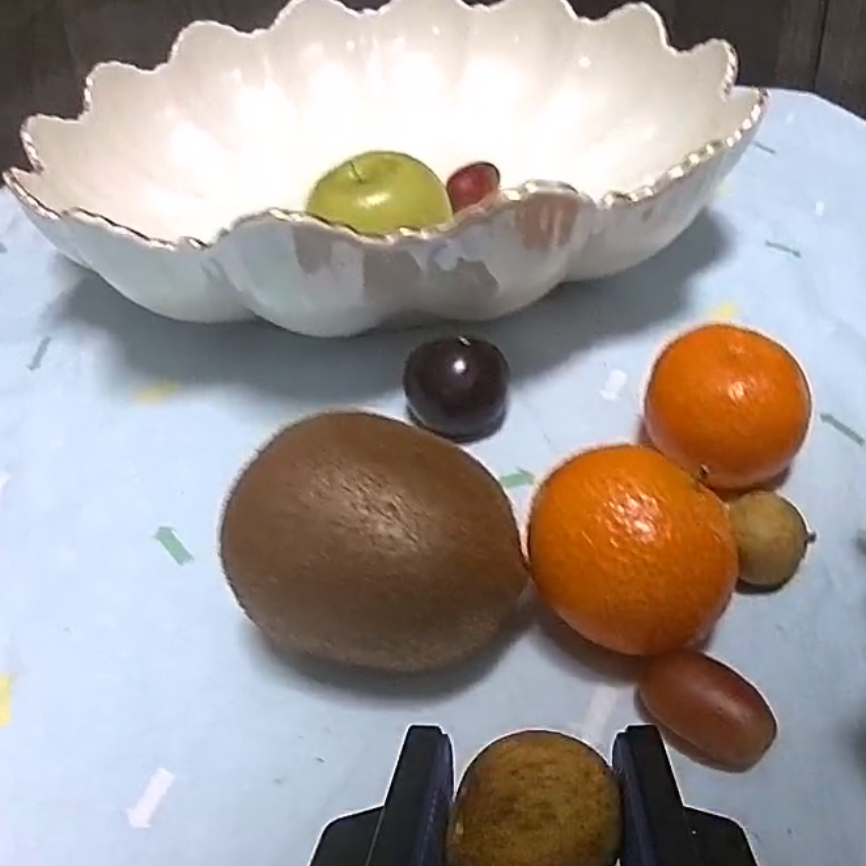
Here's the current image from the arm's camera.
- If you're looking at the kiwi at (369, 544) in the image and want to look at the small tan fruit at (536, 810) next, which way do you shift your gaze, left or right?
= right
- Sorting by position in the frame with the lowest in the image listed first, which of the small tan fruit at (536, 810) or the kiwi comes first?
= the small tan fruit
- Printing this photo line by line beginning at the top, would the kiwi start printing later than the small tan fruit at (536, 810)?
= no
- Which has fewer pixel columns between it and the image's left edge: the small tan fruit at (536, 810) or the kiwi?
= the kiwi
